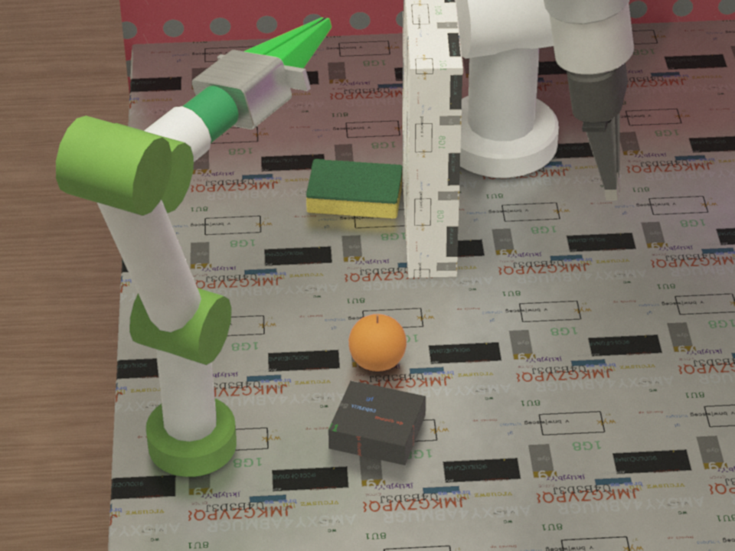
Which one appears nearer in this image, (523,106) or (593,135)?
(593,135)

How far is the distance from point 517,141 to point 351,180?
0.672ft

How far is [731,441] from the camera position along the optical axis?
2.037m

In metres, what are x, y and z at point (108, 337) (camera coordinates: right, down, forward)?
(-0.443, 0.105, 3.440)

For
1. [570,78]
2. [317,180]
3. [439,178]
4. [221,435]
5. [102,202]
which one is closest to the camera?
[102,202]

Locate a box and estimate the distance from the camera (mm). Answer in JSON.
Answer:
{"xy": [431, 135], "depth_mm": 2101}

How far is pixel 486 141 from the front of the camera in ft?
7.743

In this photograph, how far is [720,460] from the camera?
2.017 meters

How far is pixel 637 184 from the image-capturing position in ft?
7.717

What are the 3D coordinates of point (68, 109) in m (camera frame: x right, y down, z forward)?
(-0.584, -0.324, 3.935)

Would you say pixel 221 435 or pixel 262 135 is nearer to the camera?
pixel 221 435

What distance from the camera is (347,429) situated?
2.013 metres

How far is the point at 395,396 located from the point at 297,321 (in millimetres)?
183

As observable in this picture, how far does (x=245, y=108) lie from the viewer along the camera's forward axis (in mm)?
1943

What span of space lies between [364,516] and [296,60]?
1.495ft

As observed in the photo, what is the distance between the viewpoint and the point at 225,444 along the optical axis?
6.550 feet

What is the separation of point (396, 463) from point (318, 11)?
76.3cm

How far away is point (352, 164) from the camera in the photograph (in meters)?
2.340
